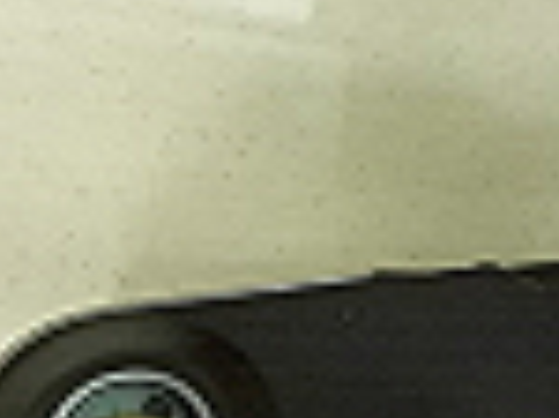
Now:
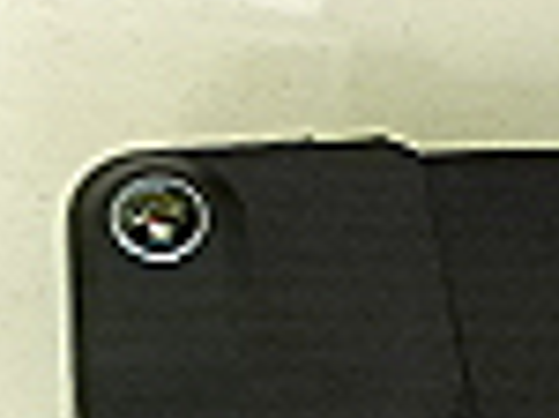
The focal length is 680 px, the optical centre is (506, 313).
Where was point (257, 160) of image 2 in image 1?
[296, 321]
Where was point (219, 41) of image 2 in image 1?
[208, 71]
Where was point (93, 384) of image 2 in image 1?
out of view
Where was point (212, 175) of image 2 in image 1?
[221, 354]
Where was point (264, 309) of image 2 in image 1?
out of view
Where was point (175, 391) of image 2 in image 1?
out of view
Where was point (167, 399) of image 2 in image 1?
out of view
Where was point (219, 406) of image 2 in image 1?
out of view
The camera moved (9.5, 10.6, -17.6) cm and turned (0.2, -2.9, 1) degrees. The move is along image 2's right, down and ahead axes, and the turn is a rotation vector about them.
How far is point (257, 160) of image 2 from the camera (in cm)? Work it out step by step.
In image 1: (296, 321)
Lens distortion: small
Without the rotation = (296, 321) rotated by (-0.2, 2.9, -1) degrees = (333, 327)
Parallax in y = 327 - 160 = 167 px
Pixels from centre = 327 - 313 = 14 px
Depth = (focal length * move down - pixels from centre * move ahead) / parallax = (680 * 10.6 - 14 * (-17.6)) / 167 = (7208 - (-246.4)) / 167 = 7454.4 / 167 = 44.6 cm
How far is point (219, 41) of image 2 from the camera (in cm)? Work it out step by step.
In image 1: (208, 71)
Lens distortion: small
Without the rotation = (208, 71) rotated by (-0.2, 2.9, -1) degrees = (244, 83)
Parallax in y = 83 - 41 = 42 px
Pixels from centre = 83 - 313 = -230 px
Depth = (focal length * move down - pixels from centre * move ahead) / parallax = (680 * 10.6 - (-230) * (-17.6)) / 42 = (7208 - 4048) / 42 = 3160 / 42 = 75.2 cm
